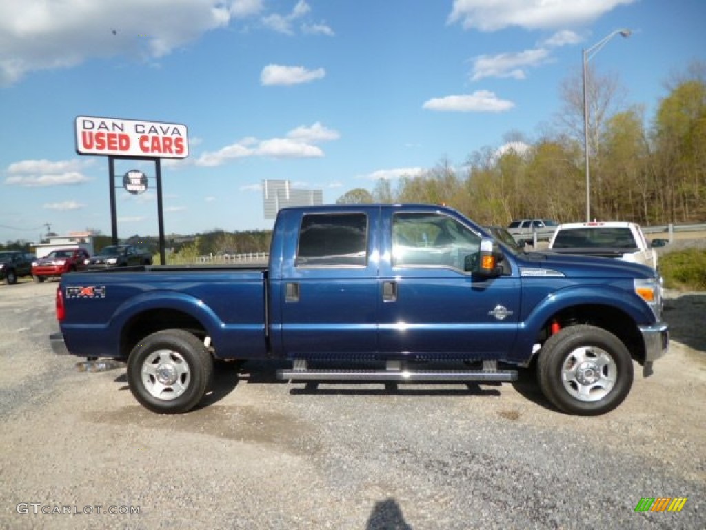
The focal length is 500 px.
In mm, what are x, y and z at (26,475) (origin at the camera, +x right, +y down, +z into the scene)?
(-2419, 1561, 3686)

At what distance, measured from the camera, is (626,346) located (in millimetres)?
4961

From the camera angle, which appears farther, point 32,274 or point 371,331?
point 32,274

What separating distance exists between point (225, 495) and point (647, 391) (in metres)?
4.37

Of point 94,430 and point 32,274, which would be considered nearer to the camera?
point 94,430

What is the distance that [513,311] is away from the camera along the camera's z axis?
4.52 meters

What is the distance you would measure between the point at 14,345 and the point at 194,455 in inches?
249

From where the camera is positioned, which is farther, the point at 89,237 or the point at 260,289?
the point at 89,237

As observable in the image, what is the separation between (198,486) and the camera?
11.4 ft

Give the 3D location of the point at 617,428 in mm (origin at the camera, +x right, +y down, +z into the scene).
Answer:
(2278, 1405, 4285)

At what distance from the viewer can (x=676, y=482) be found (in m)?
3.38

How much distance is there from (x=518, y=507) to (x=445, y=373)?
5.05 ft

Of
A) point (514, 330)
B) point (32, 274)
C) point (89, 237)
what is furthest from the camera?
point (89, 237)

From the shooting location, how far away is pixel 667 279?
40.2ft

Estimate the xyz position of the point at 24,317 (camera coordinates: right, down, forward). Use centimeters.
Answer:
(-787, 125, 1191)

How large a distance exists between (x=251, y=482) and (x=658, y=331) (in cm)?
369

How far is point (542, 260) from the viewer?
15.7 ft

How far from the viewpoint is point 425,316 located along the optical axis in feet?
15.0

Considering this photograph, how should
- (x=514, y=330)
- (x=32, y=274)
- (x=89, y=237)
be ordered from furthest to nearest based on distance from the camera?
(x=89, y=237)
(x=32, y=274)
(x=514, y=330)

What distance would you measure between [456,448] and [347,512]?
121cm

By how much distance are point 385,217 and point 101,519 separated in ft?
10.6

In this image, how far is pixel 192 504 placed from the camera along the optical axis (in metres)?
3.23

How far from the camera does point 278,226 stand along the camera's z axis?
486 centimetres
